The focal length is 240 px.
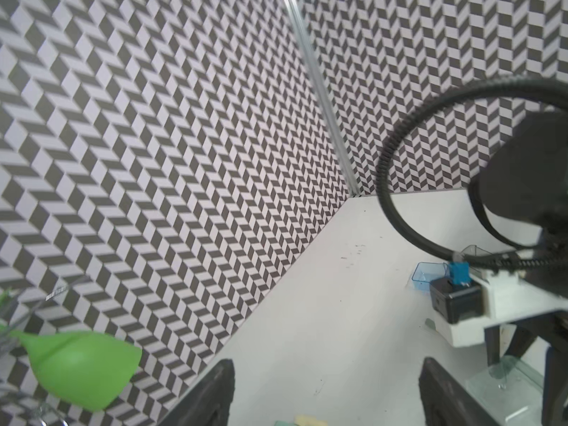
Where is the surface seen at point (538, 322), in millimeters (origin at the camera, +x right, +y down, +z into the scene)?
(207, 83, 164)

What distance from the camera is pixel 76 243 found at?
433mm

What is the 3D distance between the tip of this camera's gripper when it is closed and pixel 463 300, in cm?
14.5

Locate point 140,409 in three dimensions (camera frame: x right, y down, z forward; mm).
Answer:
(-278, 359, 483)

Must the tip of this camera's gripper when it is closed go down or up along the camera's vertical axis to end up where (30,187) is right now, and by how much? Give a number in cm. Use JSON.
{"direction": "up", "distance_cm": 8.8}

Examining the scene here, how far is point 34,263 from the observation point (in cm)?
40.5

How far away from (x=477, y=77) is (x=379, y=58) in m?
0.246

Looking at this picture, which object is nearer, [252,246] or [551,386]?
[551,386]

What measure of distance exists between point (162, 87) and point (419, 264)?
61.1 centimetres

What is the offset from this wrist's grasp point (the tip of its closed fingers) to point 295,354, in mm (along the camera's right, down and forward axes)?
(12, 203, 362)

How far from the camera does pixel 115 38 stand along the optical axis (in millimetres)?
466

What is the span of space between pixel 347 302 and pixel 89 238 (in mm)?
481

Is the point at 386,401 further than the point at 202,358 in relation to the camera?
No

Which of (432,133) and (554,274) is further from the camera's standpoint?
(432,133)

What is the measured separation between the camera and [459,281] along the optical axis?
17.4 cm

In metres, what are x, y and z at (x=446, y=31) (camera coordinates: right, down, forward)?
(0.373, -0.390, 0.527)

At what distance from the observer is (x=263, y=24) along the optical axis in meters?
0.668

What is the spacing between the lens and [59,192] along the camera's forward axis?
0.420 meters

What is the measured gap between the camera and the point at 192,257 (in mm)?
550

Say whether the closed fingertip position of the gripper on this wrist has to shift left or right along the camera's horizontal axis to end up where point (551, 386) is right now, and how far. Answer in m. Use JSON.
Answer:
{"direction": "right", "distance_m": 0.203}

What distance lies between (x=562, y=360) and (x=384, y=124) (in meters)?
0.705

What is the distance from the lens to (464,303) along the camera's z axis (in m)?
0.164

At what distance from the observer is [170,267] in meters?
0.523

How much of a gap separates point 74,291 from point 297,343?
15.46 inches

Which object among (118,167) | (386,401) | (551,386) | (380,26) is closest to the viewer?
(551,386)

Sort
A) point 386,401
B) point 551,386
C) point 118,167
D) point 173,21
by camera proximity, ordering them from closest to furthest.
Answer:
point 551,386 → point 386,401 → point 118,167 → point 173,21

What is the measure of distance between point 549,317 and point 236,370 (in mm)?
512
